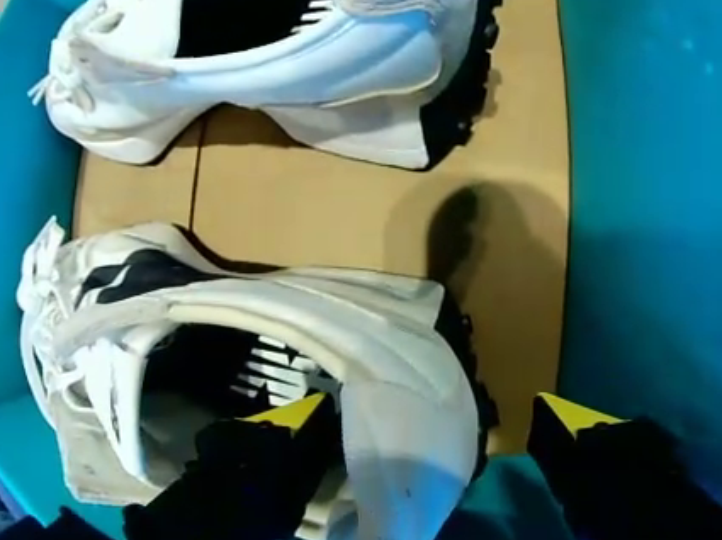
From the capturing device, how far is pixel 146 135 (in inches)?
6.66

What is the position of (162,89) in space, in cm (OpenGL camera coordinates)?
(-7.2, 6.0, -9.8)

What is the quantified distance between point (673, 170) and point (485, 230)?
97 millimetres

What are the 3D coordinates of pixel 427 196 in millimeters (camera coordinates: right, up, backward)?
(31, 36, -167)

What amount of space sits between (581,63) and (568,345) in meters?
0.141

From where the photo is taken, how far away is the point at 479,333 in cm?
16.4

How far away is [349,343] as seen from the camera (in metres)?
0.089

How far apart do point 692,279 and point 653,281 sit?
0.020 metres

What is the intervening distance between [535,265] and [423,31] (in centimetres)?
12.1

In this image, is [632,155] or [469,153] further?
[469,153]

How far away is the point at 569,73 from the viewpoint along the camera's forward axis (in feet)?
0.468

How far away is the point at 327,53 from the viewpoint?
8.6 cm

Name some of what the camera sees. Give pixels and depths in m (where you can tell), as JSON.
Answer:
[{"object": "shoe", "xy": [260, 342]}, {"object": "shoebox", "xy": [666, 189], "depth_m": 0.074}]

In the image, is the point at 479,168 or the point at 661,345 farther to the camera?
the point at 479,168

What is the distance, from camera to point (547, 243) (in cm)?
15.5

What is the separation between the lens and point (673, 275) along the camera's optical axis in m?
0.071

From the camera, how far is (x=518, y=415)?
0.161 metres

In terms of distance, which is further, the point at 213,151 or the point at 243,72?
the point at 213,151
